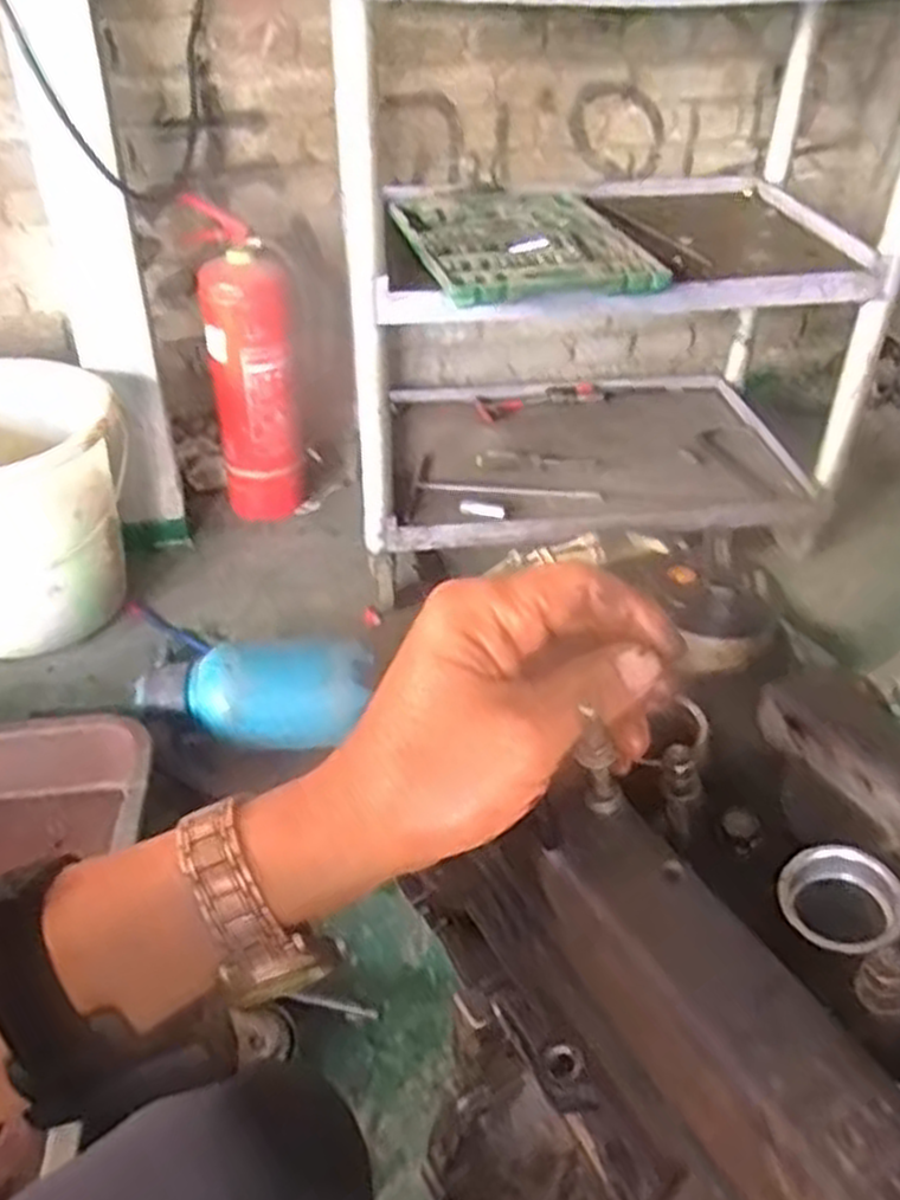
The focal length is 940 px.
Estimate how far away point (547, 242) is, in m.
1.21
